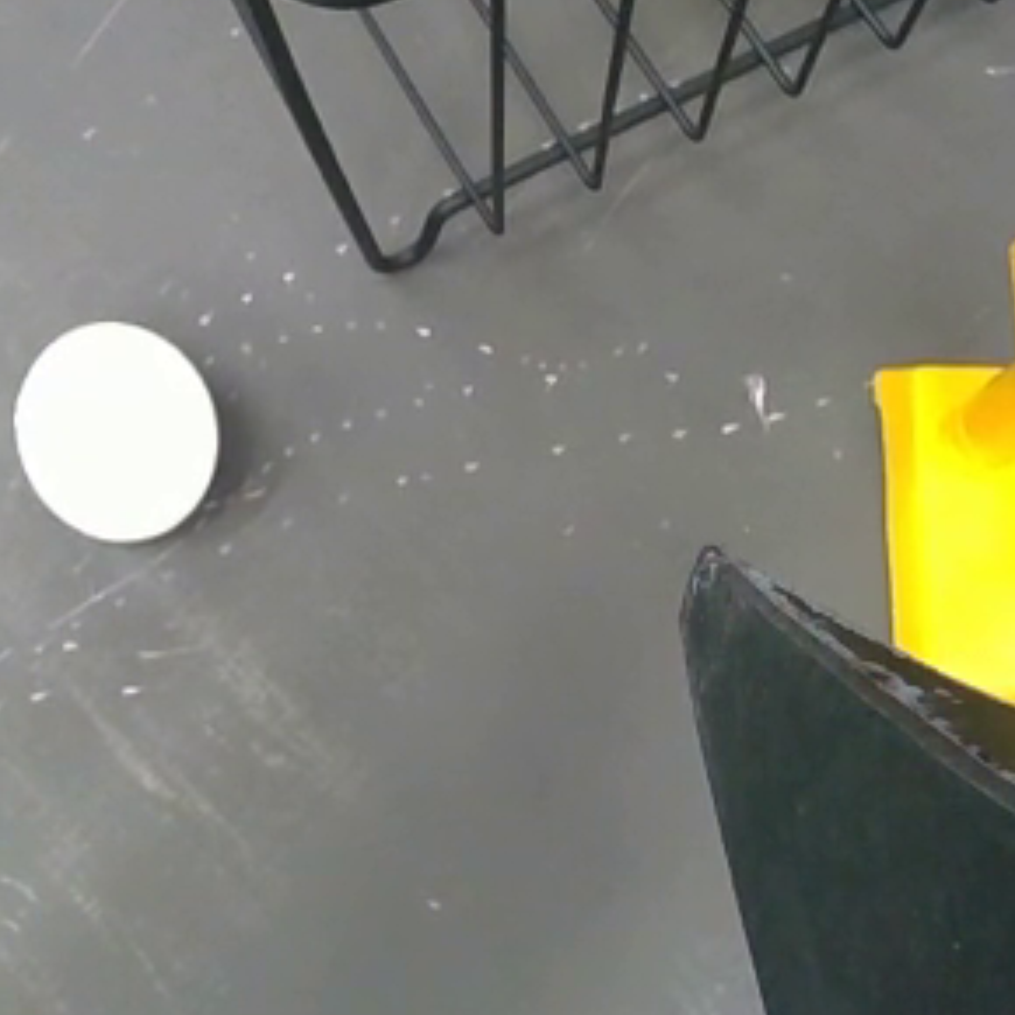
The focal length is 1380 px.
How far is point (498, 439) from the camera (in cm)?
33.2
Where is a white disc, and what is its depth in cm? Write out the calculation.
Position in the image: (117, 425)
Endpoints: (117, 323), (117, 540)
Apparent size = 540 - 323 = 217 px
Actual size: about 5.2 cm
Distance from the camera = focal length * actual size / apparent size = 1380 * 5.2 / 217 = 33.1 cm
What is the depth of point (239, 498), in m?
0.336
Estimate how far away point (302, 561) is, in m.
0.330
